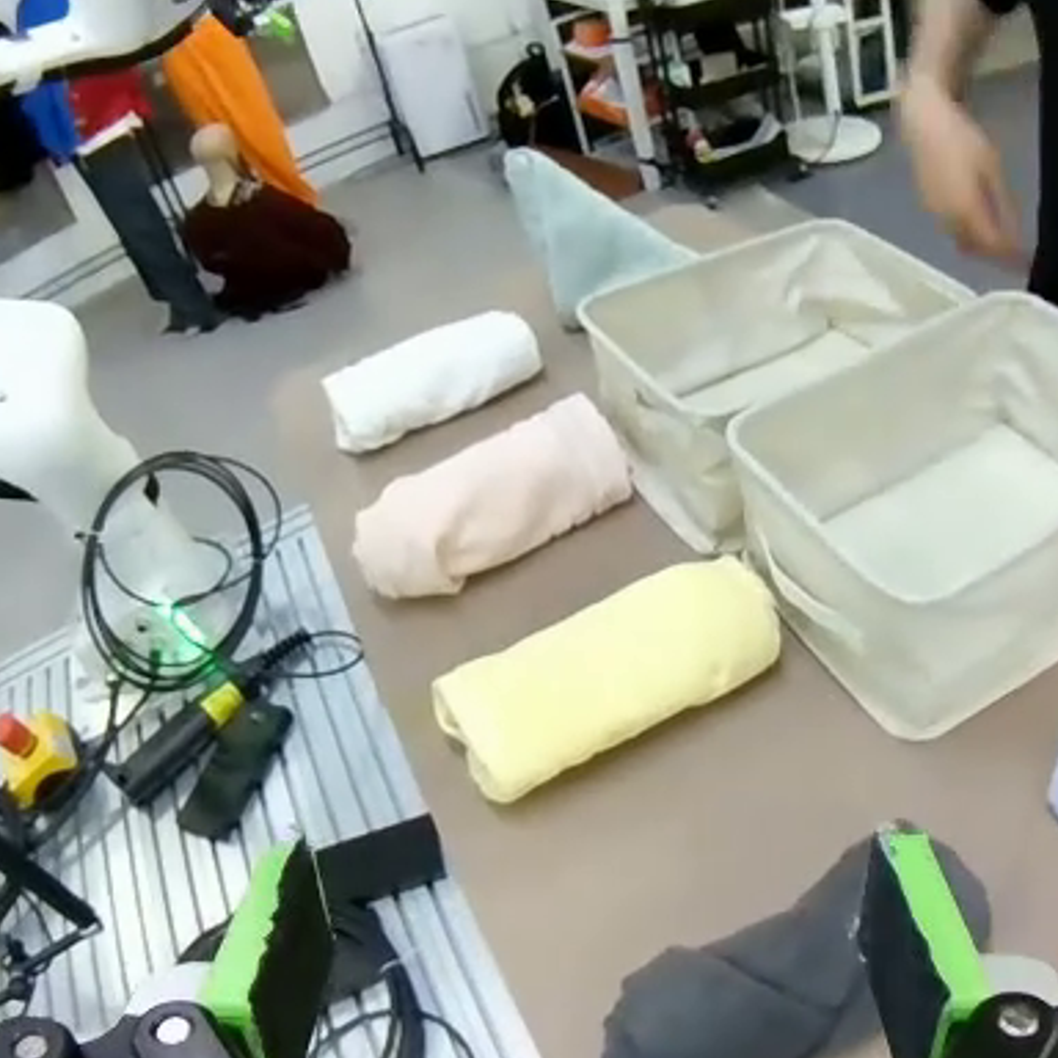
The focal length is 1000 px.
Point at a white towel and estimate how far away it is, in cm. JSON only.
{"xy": [447, 370], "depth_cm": 96.4}
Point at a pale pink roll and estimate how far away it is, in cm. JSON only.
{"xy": [527, 486], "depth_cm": 78.6}
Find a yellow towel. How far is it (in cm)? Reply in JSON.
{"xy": [692, 632], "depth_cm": 63.8}
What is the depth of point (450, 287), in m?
3.187
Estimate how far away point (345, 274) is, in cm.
347.1
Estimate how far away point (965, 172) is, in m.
0.746
